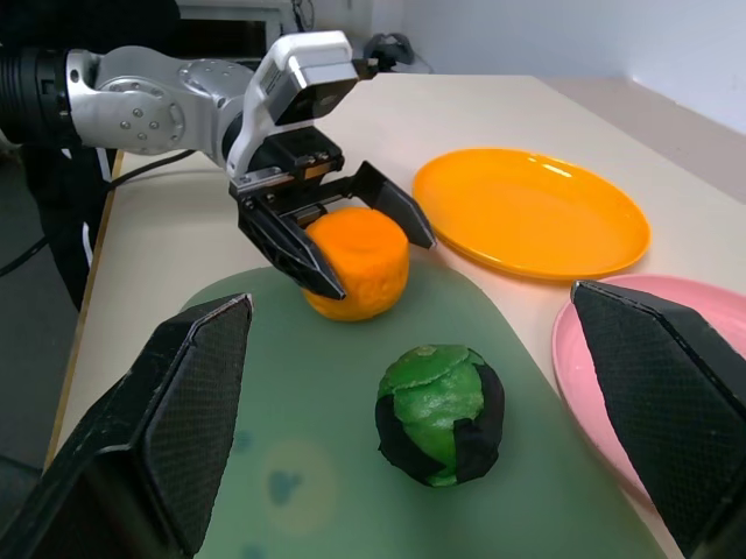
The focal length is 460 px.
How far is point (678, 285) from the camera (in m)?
0.324
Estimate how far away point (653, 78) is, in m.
0.746
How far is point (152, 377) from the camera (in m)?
0.064
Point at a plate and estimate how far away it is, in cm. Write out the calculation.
Pixel: (521, 212)
Endpoints: (413, 189), (648, 239)
Apparent span = √((648 - 413)² + (239 - 189)²) = 240 px
Real span ≈ 19.9 cm
Distance = focal length × real span / apparent span = 460 × 19.9 / 240 = 38.1 cm
